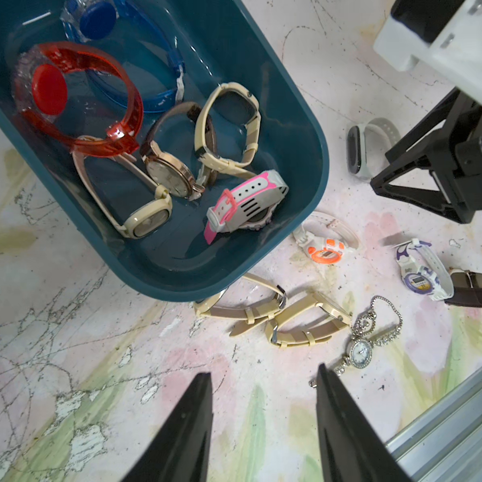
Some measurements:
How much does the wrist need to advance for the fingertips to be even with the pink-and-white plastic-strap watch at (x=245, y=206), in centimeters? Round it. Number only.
13
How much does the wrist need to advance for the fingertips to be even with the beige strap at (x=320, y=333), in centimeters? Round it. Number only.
11
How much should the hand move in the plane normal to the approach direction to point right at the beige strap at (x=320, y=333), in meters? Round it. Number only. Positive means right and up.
[+0.05, -0.09]
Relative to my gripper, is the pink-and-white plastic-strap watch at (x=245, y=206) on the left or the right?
left
